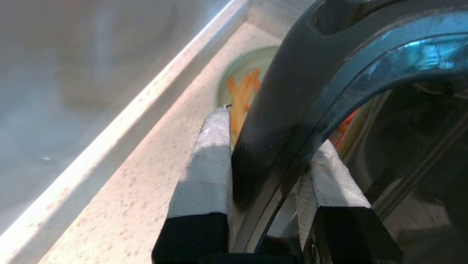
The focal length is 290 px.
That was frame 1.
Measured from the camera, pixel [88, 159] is 22.7cm away.
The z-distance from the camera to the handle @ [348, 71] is 7.5cm.
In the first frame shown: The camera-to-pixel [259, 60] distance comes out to 35.5cm.
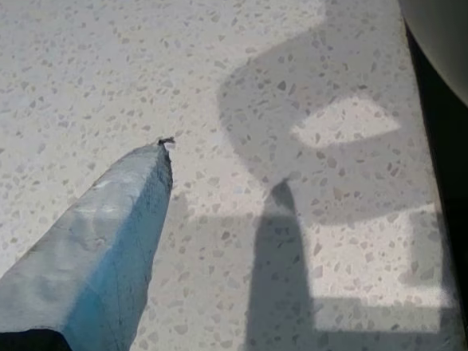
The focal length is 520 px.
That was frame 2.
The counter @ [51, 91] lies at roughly 26.0cm from the camera.
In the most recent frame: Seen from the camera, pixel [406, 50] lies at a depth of 21.9cm.
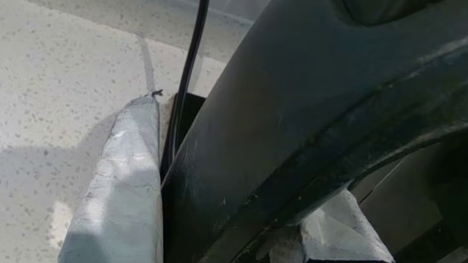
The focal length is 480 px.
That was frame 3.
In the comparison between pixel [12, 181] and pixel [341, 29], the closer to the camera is pixel [341, 29].
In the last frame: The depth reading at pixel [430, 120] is 7.6cm.
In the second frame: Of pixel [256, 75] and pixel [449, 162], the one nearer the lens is pixel [449, 162].
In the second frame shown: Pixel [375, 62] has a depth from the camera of 22.0cm.
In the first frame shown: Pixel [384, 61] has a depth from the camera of 7.5cm.
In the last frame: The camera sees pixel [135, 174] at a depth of 10.2cm.
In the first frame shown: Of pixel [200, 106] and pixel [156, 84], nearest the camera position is pixel [156, 84].
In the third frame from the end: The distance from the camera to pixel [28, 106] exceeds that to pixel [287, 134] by 6.8cm.
